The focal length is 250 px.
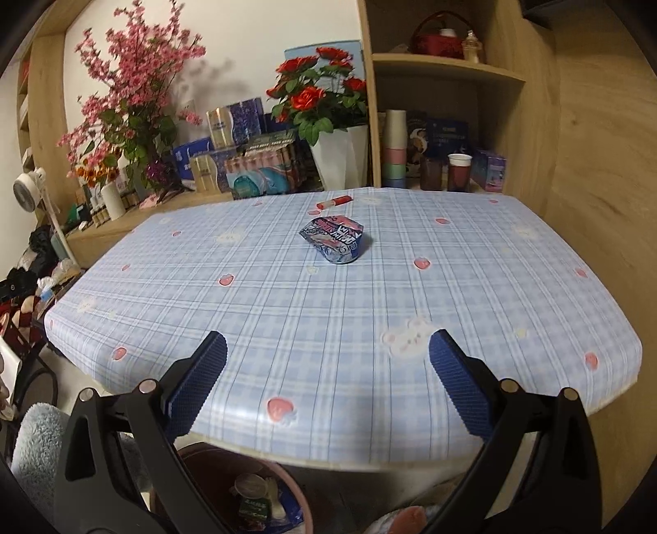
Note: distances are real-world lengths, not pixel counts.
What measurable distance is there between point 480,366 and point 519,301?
0.276m

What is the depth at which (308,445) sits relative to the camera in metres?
0.178

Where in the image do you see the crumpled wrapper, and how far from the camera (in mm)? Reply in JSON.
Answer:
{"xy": [335, 242], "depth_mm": 388}

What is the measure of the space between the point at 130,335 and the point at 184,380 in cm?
33.4

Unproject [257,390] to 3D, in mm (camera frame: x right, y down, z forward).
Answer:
(-70, 125, 219)

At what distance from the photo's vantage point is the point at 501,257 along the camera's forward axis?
349 millimetres

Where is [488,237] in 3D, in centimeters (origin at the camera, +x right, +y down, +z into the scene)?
(29.7, -4.9, 40.3)

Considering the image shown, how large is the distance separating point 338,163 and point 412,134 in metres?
0.291

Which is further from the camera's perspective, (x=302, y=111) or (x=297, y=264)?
(x=302, y=111)

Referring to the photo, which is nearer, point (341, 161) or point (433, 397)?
point (433, 397)

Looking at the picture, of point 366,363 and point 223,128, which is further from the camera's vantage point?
point 223,128

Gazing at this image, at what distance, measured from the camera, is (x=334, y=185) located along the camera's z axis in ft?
2.236

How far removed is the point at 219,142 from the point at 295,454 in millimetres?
966

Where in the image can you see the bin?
(197,464)

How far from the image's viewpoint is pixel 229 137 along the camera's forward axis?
2.623 ft

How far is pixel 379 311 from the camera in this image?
291 mm

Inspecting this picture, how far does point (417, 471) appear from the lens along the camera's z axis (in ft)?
0.507

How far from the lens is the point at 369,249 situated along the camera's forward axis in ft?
1.329

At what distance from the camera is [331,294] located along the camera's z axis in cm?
32.7
